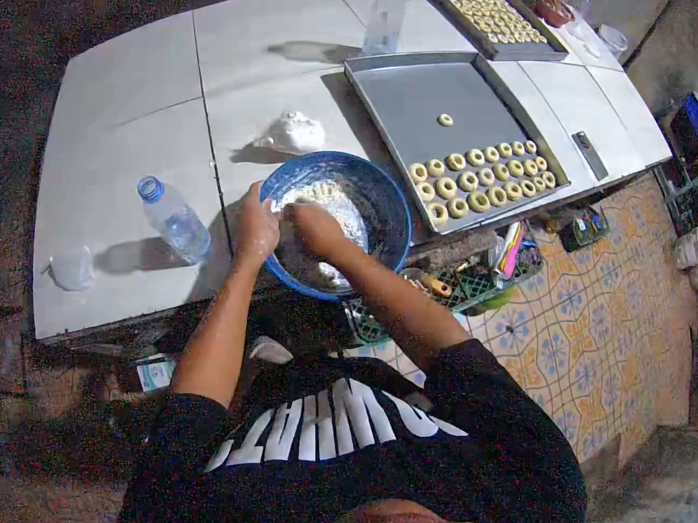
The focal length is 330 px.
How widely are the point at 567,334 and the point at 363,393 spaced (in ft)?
5.904

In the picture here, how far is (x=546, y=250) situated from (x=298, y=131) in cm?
175.9

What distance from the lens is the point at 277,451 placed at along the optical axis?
0.887ft

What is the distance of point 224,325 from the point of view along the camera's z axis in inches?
16.83

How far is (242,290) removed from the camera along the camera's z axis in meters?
0.442

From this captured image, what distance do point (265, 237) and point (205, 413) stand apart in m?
0.267

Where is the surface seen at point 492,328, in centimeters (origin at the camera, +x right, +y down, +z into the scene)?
(74.8, 34.1, 156.4)

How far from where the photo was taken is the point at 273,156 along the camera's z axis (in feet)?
1.954

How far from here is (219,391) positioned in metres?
0.392

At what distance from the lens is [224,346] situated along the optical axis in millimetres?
417

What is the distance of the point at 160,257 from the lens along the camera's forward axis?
522mm

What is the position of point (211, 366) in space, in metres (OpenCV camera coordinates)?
(-0.181, 0.145, 0.400)

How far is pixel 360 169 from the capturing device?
60.3cm

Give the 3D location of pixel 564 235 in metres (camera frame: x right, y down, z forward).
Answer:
(1.346, -0.147, 1.711)

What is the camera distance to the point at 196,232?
0.526 m
